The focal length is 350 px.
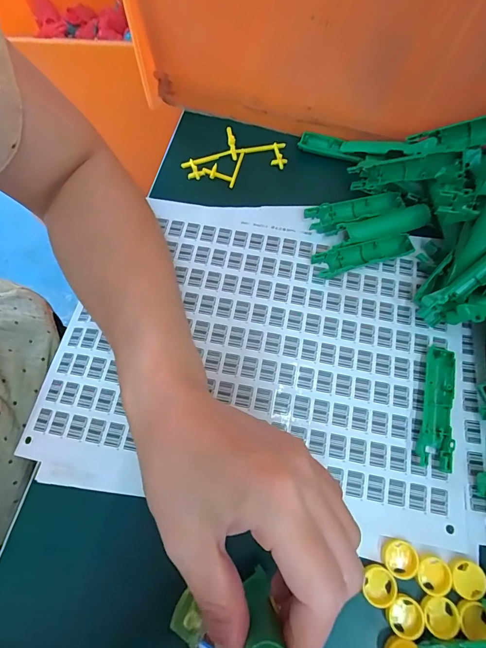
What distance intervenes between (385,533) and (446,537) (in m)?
0.037

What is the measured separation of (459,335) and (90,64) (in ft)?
1.817

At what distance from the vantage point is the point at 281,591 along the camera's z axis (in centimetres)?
16.5

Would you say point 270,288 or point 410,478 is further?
point 270,288

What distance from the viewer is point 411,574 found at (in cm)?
20.1

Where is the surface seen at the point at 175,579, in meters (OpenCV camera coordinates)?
(-0.041, 0.153, 0.210)

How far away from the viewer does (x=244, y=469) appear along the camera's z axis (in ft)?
0.452

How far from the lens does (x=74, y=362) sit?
24.7 cm

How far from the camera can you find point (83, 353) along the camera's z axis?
0.250 m

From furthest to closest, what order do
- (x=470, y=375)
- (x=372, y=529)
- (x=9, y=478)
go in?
(x=9, y=478) > (x=470, y=375) > (x=372, y=529)

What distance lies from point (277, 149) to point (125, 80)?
30.2cm

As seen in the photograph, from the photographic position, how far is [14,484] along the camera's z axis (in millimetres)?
309

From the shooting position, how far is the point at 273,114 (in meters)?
0.300

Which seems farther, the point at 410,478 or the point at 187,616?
the point at 410,478

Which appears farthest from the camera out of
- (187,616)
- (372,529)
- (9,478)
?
(9,478)

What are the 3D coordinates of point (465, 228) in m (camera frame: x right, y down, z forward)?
(0.148, -0.064, 0.233)

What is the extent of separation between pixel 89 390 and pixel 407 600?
231 millimetres

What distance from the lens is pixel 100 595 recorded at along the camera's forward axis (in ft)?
0.695

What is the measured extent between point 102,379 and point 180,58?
26.0 cm

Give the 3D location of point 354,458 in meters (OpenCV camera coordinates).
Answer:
(0.071, 0.086, 0.223)

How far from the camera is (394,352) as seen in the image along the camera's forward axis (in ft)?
0.813

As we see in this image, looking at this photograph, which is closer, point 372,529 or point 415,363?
point 372,529
